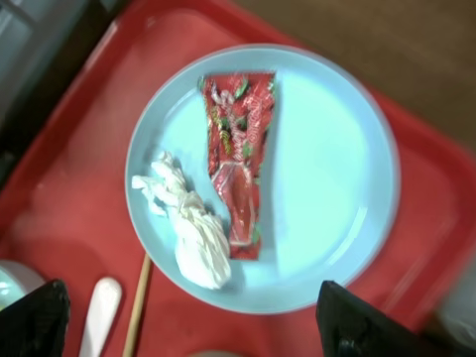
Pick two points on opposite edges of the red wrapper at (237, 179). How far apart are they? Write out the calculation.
Real size ≈ 13.4 cm
Edge pixels: (237, 73), (237, 258)
Apparent size = 258 - 73 = 185 px
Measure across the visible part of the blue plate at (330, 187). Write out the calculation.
Real size ≈ 18.8 cm
Edge pixels: (145, 246), (378, 109)
Apparent size = sqrt((378 - 145)^2 + (246 - 109)^2) = 270 px
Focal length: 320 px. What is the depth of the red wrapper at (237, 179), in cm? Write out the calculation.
Distance from the camera = focal length * real size / apparent size = 320 * 13.4 / 185 = 23.2 cm
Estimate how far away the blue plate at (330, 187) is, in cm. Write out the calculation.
Distance from the camera = focal length * real size / apparent size = 320 * 18.8 / 270 = 22.3 cm
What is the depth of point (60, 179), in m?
0.263
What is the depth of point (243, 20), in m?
0.238
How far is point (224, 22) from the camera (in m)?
0.247
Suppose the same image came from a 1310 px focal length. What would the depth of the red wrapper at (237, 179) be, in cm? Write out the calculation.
Distance from the camera = focal length * real size / apparent size = 1310 * 13.4 / 185 = 94.9 cm
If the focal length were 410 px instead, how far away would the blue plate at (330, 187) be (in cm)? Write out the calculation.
Distance from the camera = focal length * real size / apparent size = 410 * 18.8 / 270 = 28.5 cm
